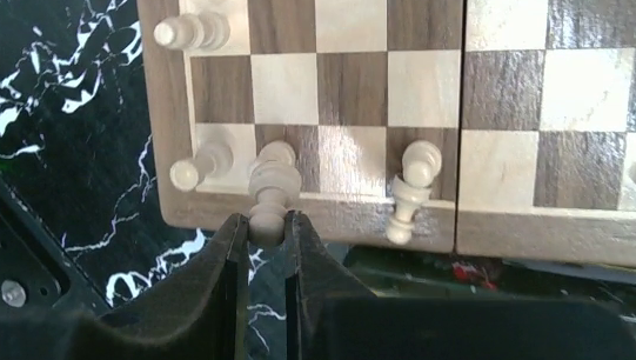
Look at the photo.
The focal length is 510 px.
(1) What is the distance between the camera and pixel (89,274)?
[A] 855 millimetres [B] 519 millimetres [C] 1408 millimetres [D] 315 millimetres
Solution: [D]
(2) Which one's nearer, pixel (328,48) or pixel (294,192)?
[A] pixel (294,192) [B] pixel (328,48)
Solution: [A]
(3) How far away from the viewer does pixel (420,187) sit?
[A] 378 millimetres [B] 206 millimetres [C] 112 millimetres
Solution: [B]
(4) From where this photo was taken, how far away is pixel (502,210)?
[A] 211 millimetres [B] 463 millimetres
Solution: [A]
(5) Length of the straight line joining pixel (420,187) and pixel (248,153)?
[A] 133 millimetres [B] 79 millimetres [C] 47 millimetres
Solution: [B]
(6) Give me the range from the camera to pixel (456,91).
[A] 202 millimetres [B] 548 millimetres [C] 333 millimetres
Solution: [A]
